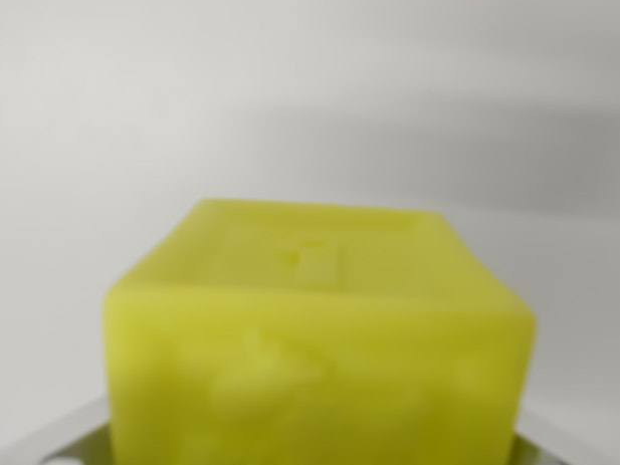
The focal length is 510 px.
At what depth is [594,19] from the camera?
11.20 inches

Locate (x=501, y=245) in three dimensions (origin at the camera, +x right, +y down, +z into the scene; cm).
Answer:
(12.2, 0.8, 32.5)

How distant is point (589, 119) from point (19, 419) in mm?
428

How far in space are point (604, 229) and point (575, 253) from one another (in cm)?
2.2

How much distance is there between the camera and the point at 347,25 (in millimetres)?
291

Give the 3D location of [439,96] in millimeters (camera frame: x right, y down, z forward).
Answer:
(76, -80, 301)

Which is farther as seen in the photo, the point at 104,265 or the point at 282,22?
the point at 104,265

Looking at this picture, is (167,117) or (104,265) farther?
(104,265)

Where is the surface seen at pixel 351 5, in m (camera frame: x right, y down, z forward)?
(0.023, -0.128, 0.288)

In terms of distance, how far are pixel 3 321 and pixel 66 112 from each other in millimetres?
151

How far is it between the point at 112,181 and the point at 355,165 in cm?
15.1

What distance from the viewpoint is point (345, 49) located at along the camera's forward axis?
0.967 ft

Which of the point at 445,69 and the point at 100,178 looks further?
the point at 100,178

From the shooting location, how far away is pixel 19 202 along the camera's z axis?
32.4 centimetres

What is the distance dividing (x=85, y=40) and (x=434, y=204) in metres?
0.228

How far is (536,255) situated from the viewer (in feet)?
1.068

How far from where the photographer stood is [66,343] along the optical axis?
35.1cm

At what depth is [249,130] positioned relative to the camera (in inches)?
12.15

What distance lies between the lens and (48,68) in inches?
11.86

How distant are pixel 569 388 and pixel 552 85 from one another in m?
0.202

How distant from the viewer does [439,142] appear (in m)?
0.308
